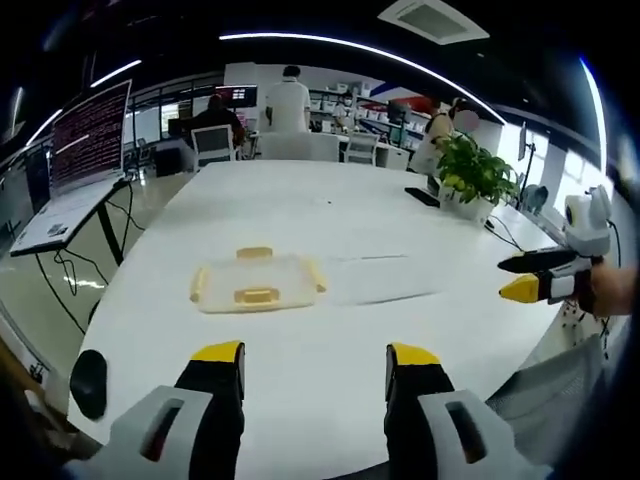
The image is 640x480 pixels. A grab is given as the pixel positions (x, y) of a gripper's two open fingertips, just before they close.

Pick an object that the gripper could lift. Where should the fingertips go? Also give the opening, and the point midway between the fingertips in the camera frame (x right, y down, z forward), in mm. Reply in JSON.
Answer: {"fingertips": [[231, 306], [282, 299]], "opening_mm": 72, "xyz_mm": [-80, 75, 274]}

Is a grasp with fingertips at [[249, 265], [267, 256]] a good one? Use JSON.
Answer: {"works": false, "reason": "slips"}

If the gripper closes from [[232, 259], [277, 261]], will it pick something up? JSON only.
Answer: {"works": true}

